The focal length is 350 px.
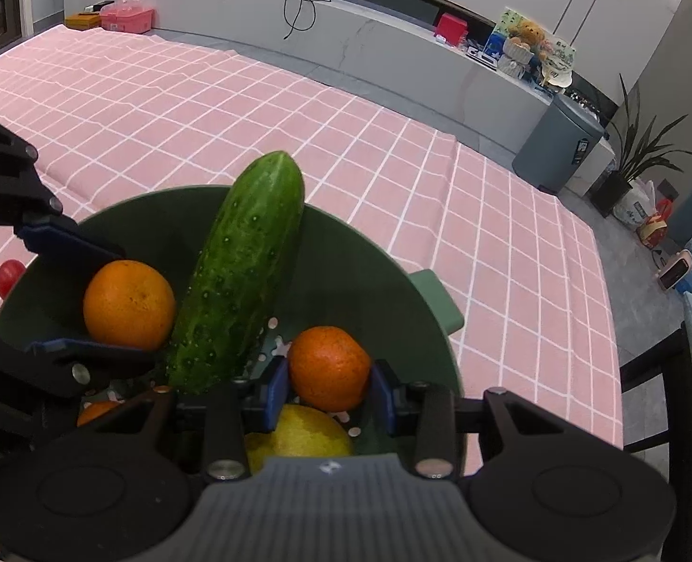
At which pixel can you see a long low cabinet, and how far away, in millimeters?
(384, 35), 1217 millimeters

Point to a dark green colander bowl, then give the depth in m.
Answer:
(360, 286), 0.168 m

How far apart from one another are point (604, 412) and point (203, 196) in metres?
0.353

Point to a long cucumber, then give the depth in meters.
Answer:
[241,272], 0.133 meters

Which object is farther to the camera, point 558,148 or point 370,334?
point 558,148

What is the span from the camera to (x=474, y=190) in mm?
364

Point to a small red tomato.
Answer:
(9,276)

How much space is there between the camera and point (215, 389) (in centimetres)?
9.7

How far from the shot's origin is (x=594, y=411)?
24.1 centimetres

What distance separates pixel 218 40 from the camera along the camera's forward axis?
138.5cm

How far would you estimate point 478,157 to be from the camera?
1.371 feet

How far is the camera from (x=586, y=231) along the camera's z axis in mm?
409

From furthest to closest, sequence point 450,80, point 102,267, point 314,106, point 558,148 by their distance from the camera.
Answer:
point 450,80 > point 558,148 > point 314,106 > point 102,267

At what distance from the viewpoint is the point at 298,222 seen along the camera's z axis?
150 mm

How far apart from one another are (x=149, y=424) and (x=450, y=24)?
5.561ft

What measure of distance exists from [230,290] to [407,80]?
4.986 feet

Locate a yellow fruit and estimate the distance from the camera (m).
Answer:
(298, 433), 0.126 m

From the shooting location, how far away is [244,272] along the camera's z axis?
0.438ft

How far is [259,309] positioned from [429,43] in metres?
1.479

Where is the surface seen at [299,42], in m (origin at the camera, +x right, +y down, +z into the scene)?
(-0.200, -1.076, 1.329)

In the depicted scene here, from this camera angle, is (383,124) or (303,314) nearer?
(303,314)

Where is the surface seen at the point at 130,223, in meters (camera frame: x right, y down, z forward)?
(-0.100, -0.027, 0.143)
